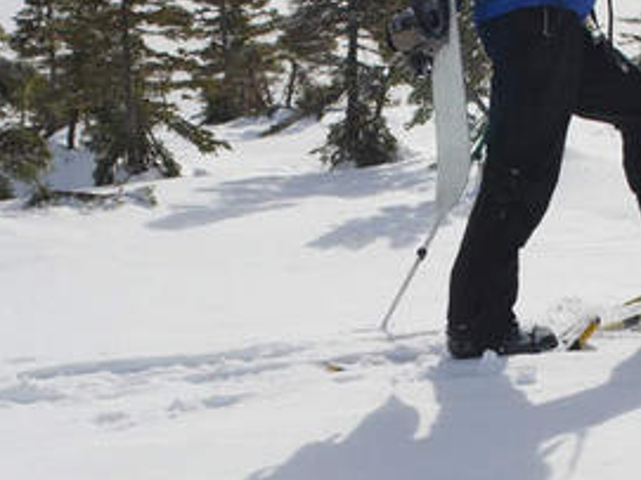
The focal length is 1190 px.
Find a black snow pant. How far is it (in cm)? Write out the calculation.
Pixel: (535, 152)
Endpoints: (478, 341), (609, 46)
Size in pixels = √((609 − 478)² + (341 − 46)²) = 323 px
Physical size ≈ 84.4 cm
Depth = focal length × physical size / size in pixels = 1190 × 84.4 / 323 = 310.9 cm
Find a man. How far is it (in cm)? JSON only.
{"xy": [566, 41], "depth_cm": 305.5}
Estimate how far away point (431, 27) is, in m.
3.400
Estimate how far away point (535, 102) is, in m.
3.056
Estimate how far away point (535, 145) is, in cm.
307.5
